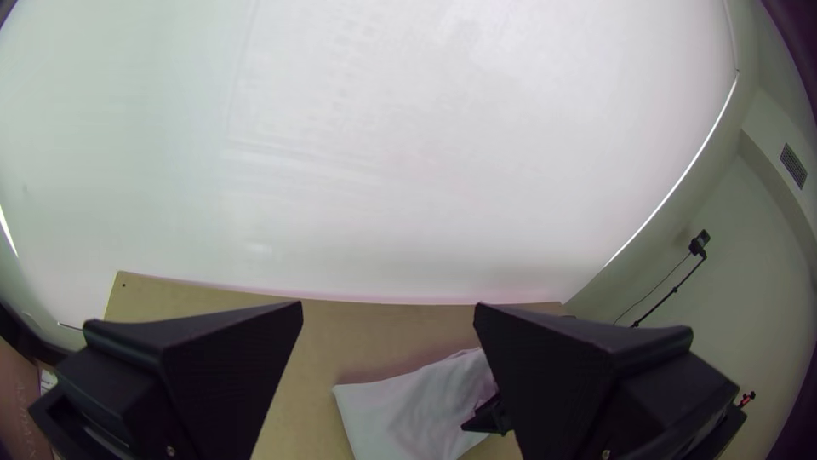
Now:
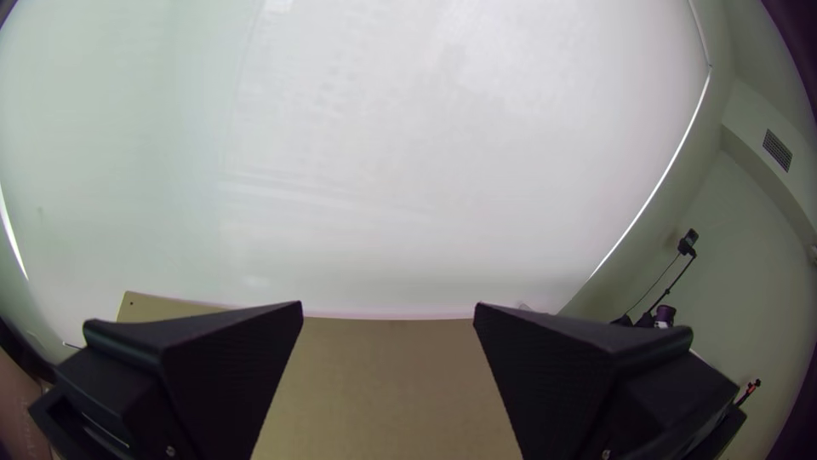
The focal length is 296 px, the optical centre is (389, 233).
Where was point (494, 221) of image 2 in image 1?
[520, 207]
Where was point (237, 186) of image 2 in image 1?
[241, 156]
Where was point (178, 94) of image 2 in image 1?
[175, 49]
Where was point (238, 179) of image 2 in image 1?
[243, 147]
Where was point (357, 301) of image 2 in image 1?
[367, 284]
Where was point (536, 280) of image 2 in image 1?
[551, 269]
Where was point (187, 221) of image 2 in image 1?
[183, 195]
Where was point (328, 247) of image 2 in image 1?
[342, 226]
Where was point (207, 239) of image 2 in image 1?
[205, 214]
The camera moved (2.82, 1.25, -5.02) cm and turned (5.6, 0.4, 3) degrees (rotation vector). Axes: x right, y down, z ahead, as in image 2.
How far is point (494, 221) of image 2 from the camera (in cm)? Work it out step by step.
In image 1: (520, 207)
Lens distortion: too large to triangulate
Depth by eye: about 58.6 cm
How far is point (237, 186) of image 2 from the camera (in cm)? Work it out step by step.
In image 1: (241, 156)
Lens distortion: too large to triangulate
Depth by eye: about 38.4 cm
